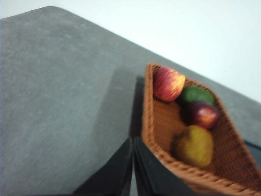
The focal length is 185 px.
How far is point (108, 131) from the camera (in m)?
0.293
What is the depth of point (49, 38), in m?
0.444
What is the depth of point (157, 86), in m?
0.395
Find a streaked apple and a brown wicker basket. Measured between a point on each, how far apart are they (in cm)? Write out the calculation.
Streaked apple: at (168, 83), depth ≈ 38.5 cm
Brown wicker basket: at (163, 123), depth ≈ 36.0 cm
Offset across the image ≈ 7.9 cm
Depth offset = 38.5 - 36.0 = 2.5 cm
Straight-line distance = √(offset across the image² + depth offset²) = √(7.9² + 2.5²) = 8.3 cm
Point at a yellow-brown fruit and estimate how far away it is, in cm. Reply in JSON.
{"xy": [195, 145], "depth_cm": 27.3}
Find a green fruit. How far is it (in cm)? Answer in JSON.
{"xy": [196, 95], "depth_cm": 41.3}
